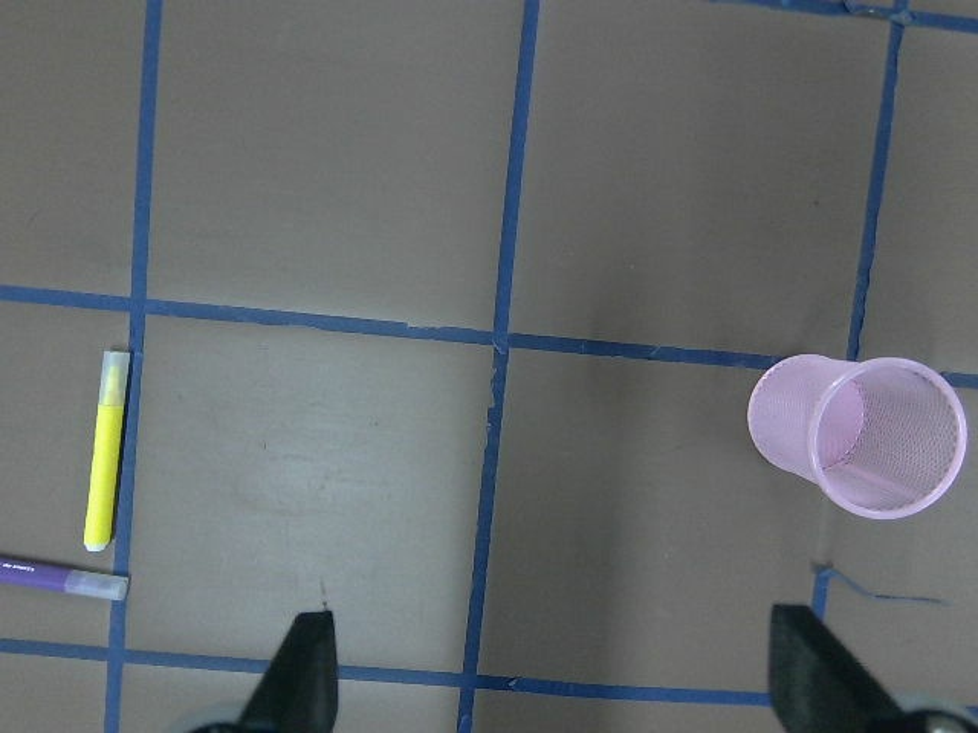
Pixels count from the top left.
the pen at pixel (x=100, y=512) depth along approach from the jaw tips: 29.9 cm
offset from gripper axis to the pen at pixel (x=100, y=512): left by 27.1 cm, down by 6.9 cm
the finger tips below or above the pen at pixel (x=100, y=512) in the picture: below
